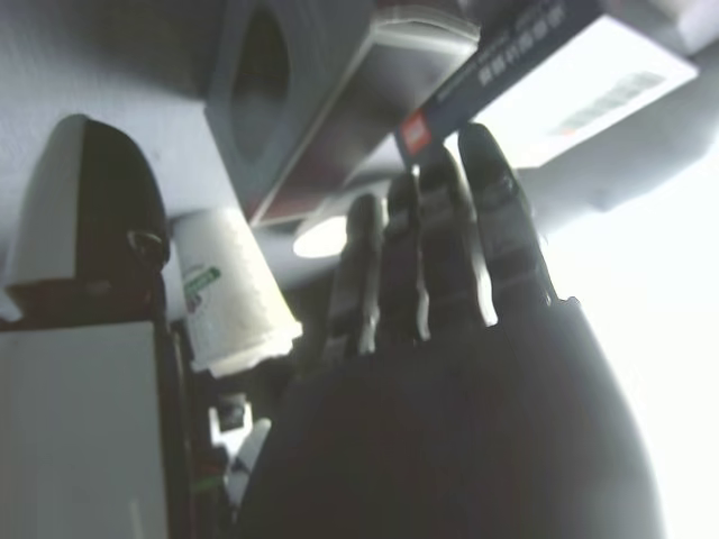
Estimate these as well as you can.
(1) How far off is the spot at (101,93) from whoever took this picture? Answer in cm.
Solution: 14.2 centimeters
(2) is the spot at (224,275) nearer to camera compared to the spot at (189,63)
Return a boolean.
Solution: False
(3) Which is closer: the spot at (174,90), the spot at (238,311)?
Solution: The spot at (174,90)
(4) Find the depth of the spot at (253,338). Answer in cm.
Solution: 27.1 centimeters
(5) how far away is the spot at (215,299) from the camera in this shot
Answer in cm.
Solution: 27.6 centimeters
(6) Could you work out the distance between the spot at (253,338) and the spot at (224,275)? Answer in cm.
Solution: 5.4 centimeters
